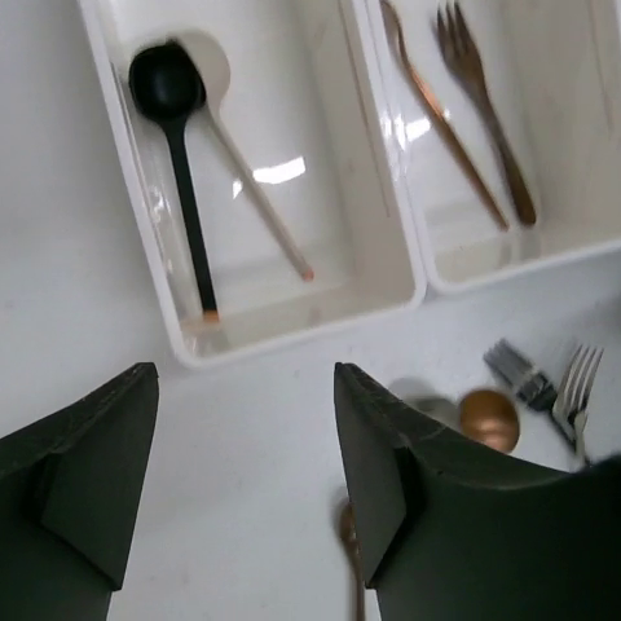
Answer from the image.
Euclidean distance to the black spoon from fingertips ... 23.1 cm.
hand lateral shift for the dark fork near <461, 54> ... 14.6 cm right.
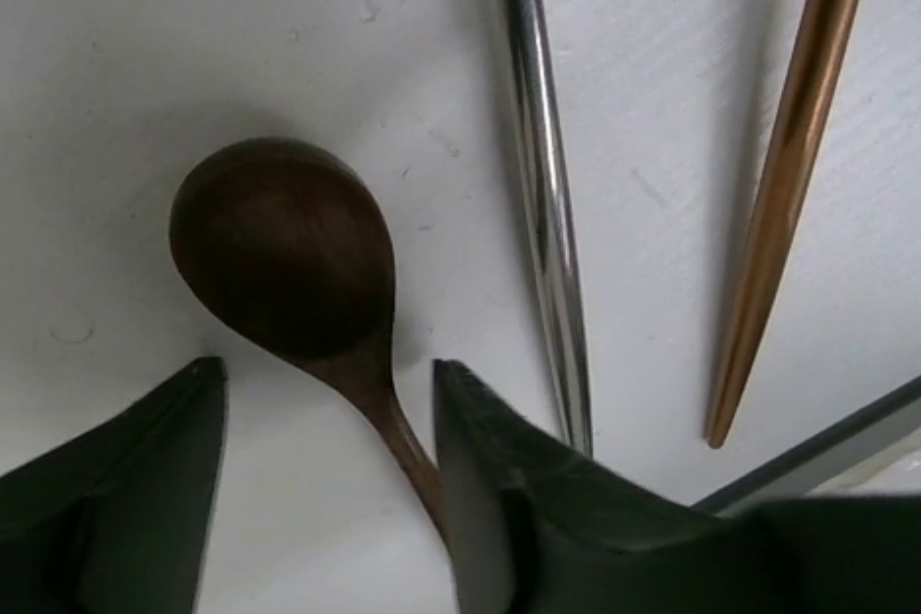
Euclidean distance to the brown spoon from fingertips ... 4.0 cm.
